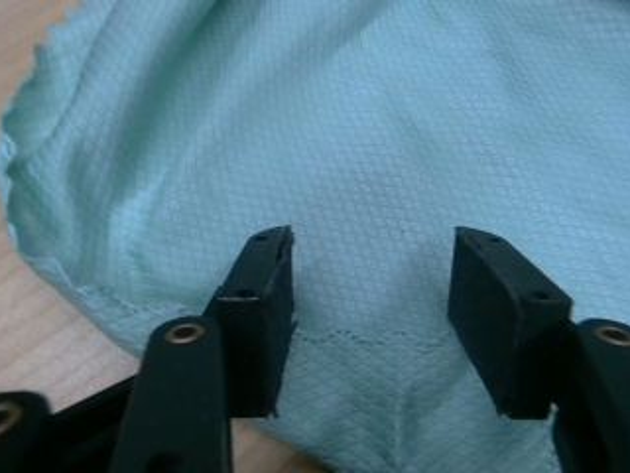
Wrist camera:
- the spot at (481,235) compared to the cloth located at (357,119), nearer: spot at (481,235)
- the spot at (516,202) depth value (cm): 12
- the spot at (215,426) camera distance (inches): 2
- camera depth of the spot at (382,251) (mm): 115
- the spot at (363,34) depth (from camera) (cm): 14
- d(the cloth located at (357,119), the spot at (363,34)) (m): 0.03
